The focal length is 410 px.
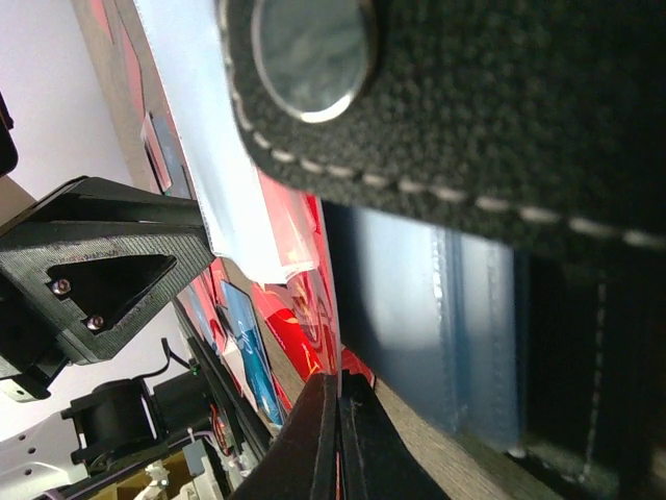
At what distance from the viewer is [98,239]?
0.16 metres

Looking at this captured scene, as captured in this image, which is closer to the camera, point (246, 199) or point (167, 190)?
point (246, 199)

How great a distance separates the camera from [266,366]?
0.21 m

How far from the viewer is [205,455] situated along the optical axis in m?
1.42

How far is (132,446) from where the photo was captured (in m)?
0.42

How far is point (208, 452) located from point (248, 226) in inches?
56.89

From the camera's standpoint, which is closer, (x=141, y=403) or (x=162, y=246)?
(x=162, y=246)

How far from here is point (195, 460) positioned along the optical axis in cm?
141.3

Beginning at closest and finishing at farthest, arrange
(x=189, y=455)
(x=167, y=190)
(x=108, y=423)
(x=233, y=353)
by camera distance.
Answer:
(x=233, y=353) → (x=167, y=190) → (x=108, y=423) → (x=189, y=455)

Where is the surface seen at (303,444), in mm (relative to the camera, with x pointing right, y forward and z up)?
(-4, 62, -30)

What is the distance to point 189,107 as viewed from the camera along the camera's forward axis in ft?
0.43

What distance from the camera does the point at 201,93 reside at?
0.401 feet

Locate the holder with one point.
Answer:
[468,104]

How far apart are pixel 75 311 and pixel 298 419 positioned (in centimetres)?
14.5

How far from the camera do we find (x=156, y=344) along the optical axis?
2.502 feet

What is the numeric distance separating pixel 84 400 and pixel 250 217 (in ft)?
1.39

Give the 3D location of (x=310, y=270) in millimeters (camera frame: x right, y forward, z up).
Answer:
(-5, 100, -5)

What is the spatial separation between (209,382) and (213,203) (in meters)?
0.39
